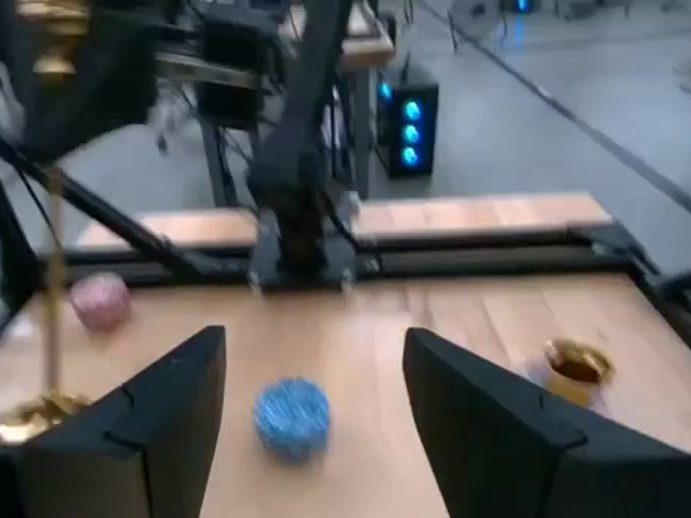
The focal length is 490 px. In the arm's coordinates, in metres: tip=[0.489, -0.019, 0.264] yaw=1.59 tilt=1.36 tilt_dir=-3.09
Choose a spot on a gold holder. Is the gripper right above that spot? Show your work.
Gold holder: pixel (581, 366)
Going straight down, the gripper lands: below the picture
Gap right in the picture ≈ 0.135 m
Gap up in the picture ≈ 0.101 m
Picture right, in the arm's axes = (cos(yaw), sin(yaw)) = (cos(1.59), sin(1.59)) = (-0.019, 1.000)
Picture up, in the arm's axes = (-sin(yaw), cos(yaw)) = (-1.000, -0.019)
Move = gap right · picture right + gap up · picture up = 0.135 · (-0.019, 1.000) + 0.101 · (-1.000, -0.019) = (-0.104, 0.133) m
Goal = tip + move = (0.489, -0.019) + (-0.104, 0.133) = (0.385, 0.114) m
Distance to move = √((-0.104)² + 0.133²) = 0.169 m
Lined up (within 0.02 m)? 0.169 ≥ 0.02, so no
